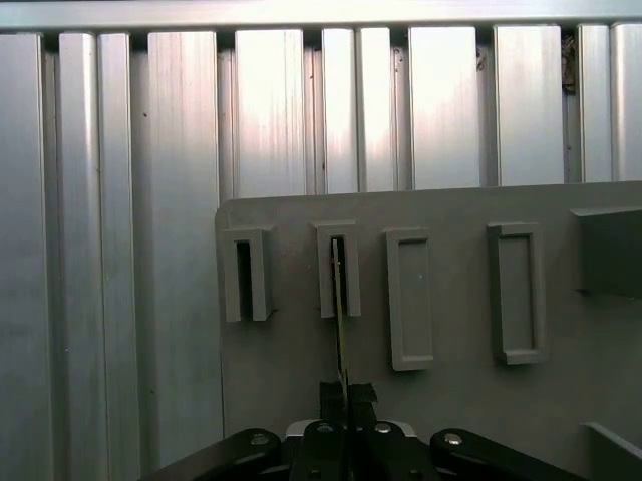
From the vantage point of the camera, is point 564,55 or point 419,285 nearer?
point 419,285

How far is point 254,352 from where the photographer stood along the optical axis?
0.175m

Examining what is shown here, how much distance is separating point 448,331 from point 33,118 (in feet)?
0.690

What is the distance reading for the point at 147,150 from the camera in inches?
7.19

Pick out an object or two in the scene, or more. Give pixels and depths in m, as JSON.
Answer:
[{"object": "ram", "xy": [341, 331], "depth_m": 0.156}]

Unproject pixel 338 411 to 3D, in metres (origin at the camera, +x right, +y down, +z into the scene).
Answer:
(0.007, 0.057, 0.137)

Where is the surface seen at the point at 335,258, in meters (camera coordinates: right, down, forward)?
(0.006, 0.005, 0.156)

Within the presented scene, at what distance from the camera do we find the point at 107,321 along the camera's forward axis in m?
0.180

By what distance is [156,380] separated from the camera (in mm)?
180

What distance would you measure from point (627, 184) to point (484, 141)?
0.067 m

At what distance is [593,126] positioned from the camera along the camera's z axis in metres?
0.183

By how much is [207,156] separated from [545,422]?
19.3 centimetres

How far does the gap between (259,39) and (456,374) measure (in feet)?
0.573

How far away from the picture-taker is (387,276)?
16.6 cm

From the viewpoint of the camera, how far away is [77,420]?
0.179 meters

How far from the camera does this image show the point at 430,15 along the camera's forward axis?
0.180 meters
